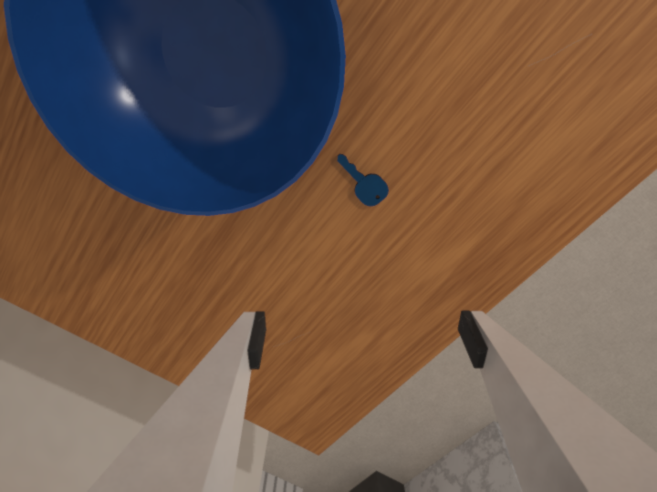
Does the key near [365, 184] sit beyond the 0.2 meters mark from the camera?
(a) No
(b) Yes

b

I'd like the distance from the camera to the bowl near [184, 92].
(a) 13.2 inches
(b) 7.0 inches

a

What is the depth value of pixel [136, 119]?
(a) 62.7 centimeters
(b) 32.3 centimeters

b

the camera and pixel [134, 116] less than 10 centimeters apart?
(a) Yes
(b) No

b

